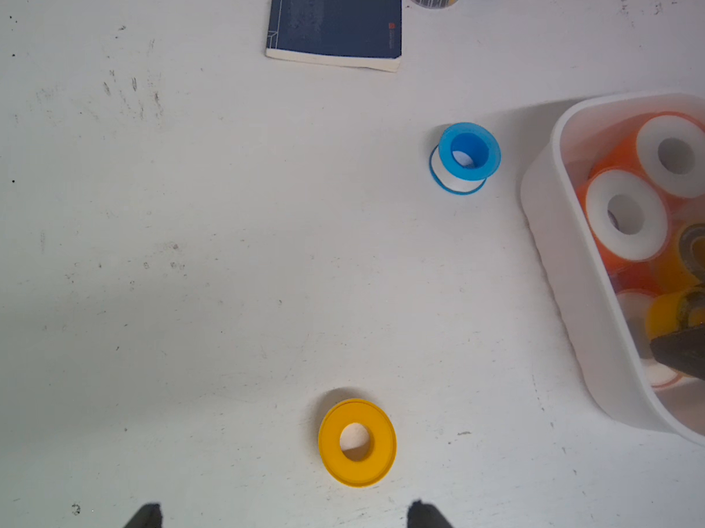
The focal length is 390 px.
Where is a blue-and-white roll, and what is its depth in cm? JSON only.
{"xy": [465, 159], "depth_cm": 35.7}
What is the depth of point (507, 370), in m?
0.312
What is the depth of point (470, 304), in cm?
32.4
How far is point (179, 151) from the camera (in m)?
0.348
